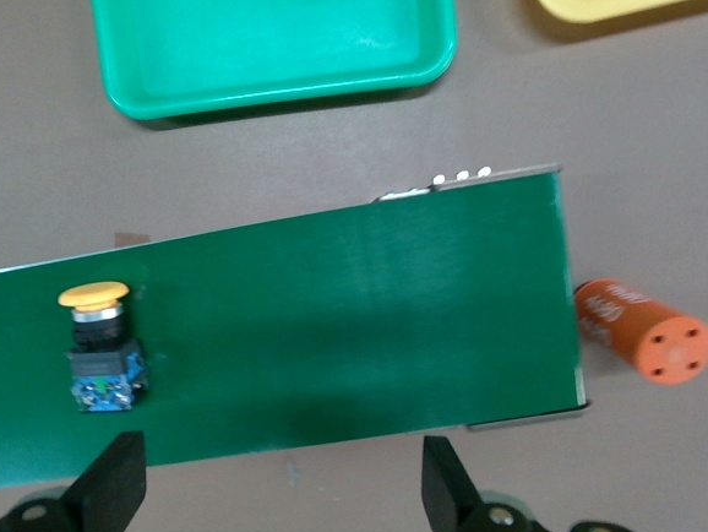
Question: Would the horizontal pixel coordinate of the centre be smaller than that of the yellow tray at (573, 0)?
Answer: Yes

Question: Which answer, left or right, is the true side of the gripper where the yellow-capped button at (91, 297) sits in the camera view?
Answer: Left

